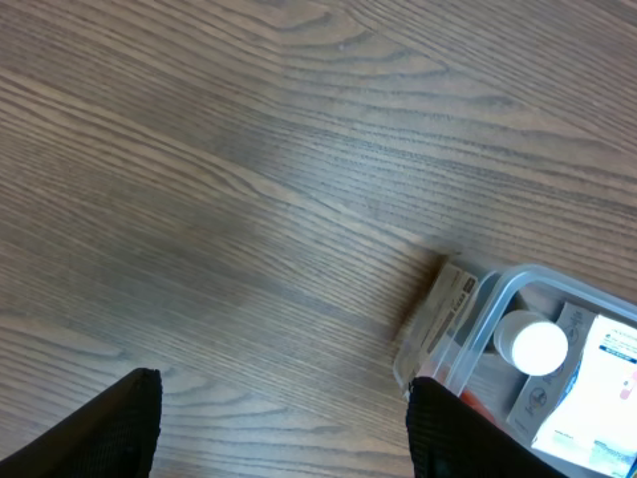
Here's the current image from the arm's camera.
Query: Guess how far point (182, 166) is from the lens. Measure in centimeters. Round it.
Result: 30 cm
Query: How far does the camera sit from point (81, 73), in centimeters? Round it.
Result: 28 cm
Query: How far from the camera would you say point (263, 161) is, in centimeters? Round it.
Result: 31 cm
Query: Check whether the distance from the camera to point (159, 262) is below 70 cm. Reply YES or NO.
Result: YES
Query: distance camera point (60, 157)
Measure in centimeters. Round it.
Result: 29 cm
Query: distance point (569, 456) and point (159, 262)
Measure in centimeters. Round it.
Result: 33 cm
